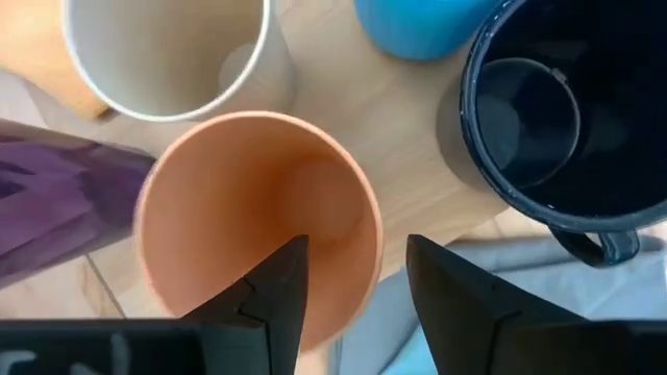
**Seen from behind a backlit sign showing this photo, does the orange cup appear to the right or left of the light blue mug?**
right

**In top-left-origin pixel coordinates, is the y of the orange cup minus the y of the light blue mug positive or negative?**
positive

**To set a cup at the far left of the pair in the image, next to which object should it go, the light blue mug or the orange cup?**
the orange cup

**If the camera had to face the handle squarely, which way would it rotate, left or right?**
right

**Is the gripper's left side, from the camera's view, the side facing the handle?**
no

